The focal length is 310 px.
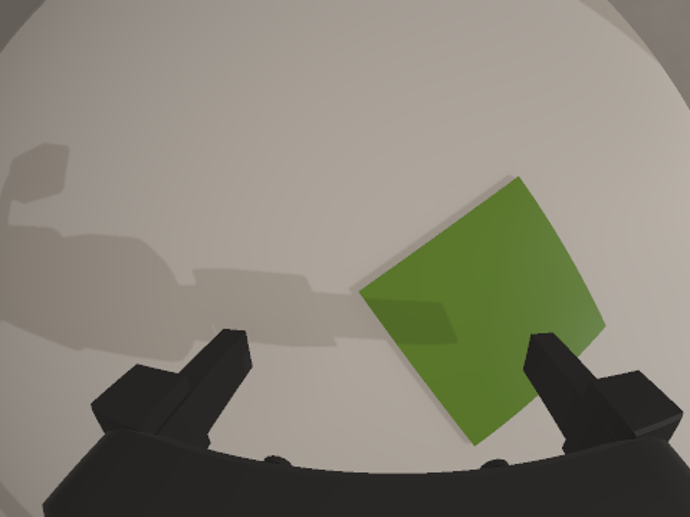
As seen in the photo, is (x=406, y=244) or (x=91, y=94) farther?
(x=91, y=94)

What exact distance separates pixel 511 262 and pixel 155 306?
17.2 centimetres

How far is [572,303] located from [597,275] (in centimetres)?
2.5

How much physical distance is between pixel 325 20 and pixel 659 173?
23.7 cm

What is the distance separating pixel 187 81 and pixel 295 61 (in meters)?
0.065

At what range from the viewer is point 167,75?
149 millimetres

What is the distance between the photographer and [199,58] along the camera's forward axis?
14.8 centimetres

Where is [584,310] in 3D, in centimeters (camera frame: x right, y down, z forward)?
(11.9, 2.7, 12.3)

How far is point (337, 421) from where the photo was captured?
129mm

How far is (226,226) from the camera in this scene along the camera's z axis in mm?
138

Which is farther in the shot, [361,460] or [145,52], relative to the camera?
[145,52]

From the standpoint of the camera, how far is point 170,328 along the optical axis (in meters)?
0.136

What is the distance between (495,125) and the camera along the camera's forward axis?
0.136m

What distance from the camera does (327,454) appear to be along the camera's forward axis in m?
0.128

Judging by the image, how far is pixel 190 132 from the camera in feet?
0.472

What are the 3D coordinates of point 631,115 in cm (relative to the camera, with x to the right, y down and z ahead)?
(19.0, -9.9, 13.2)
